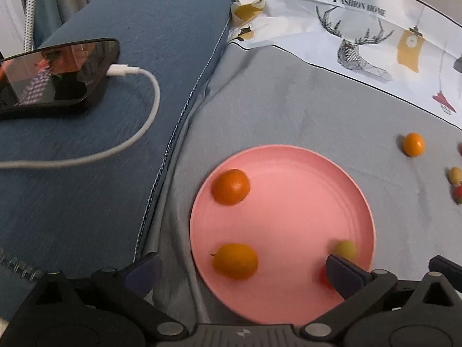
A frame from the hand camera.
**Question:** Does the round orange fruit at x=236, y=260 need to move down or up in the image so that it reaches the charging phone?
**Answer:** Up.

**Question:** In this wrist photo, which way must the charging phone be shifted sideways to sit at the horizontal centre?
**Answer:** Right.

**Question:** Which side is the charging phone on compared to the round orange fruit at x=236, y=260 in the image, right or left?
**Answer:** Left.

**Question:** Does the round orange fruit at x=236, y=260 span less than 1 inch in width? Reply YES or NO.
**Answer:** NO.

